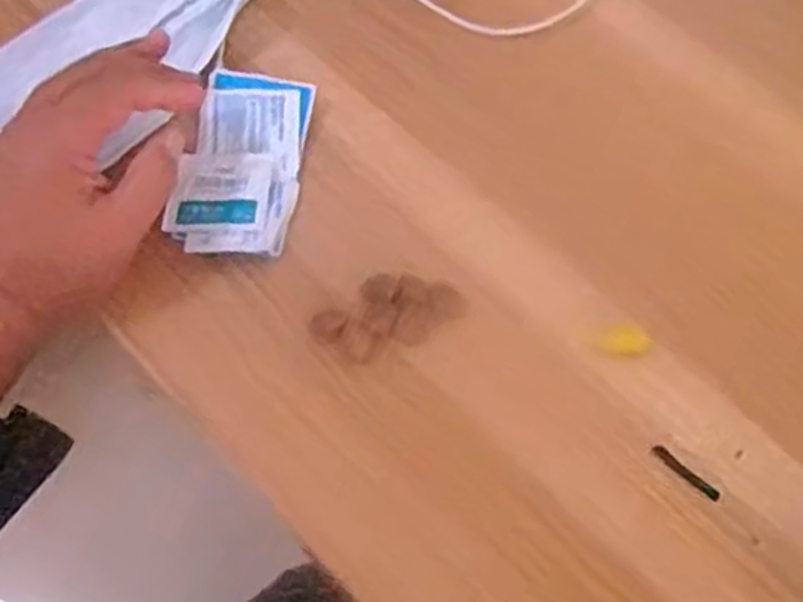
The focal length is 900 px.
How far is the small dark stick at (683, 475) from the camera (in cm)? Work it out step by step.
Edge pixels: (651, 446), (719, 500)
Physical size: about 3.9 cm
Size in pixels = sqrt((719 - 651)^2 + (500 - 446)^2) = 87 px
Distance = focal length * physical size / size in pixels = 900 * 3.9 / 87 = 40.3 cm
